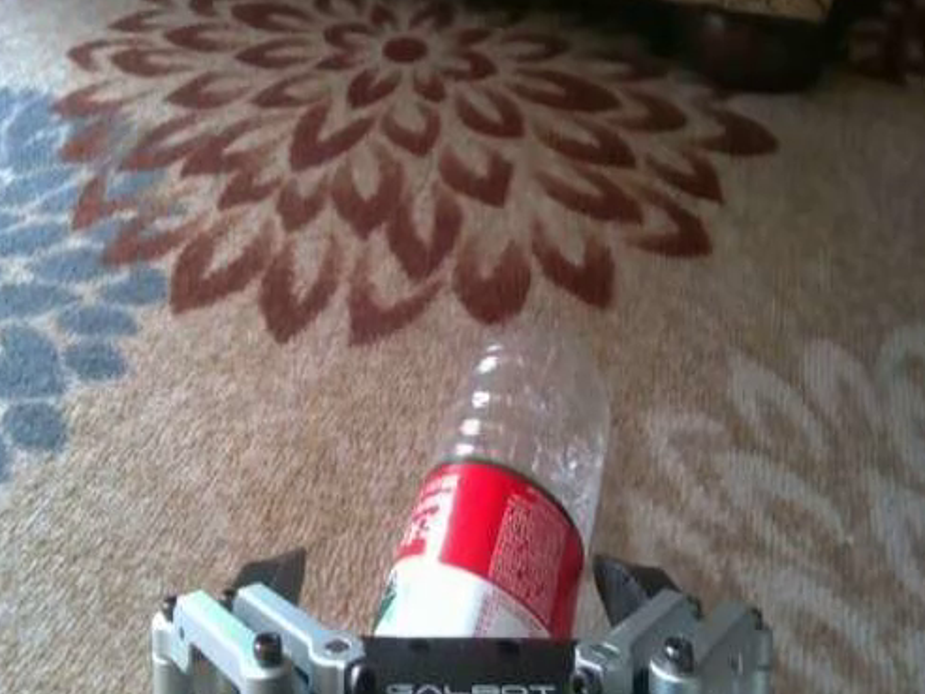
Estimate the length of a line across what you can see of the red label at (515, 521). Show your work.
Physical size: about 3.2 cm
Edge pixels: (487, 579), (533, 484)
Apparent size = sqrt((533 - 487)^2 + (579 - 484)^2) = 106 px
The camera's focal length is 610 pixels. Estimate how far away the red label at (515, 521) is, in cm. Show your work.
Distance = focal length * physical size / apparent size = 610 * 3.2 / 106 = 18.4 cm
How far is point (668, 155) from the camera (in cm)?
42.8
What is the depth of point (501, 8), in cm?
57.0
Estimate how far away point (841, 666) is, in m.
0.23
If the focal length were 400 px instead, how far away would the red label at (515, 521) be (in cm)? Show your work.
Distance = focal length * physical size / apparent size = 400 * 3.2 / 106 = 12.1 cm
